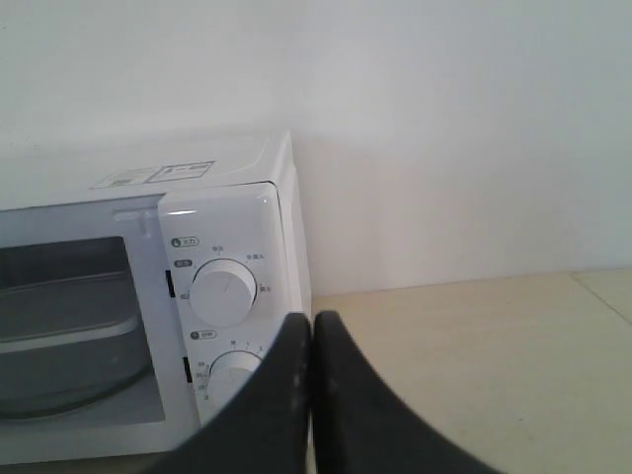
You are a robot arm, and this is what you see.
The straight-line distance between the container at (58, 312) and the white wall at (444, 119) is 502 millimeters.
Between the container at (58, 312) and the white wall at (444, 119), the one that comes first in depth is the container.
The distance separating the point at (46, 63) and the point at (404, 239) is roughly 523 millimeters.
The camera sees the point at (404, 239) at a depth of 692 millimeters.
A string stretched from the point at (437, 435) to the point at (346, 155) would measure 593 millimeters.
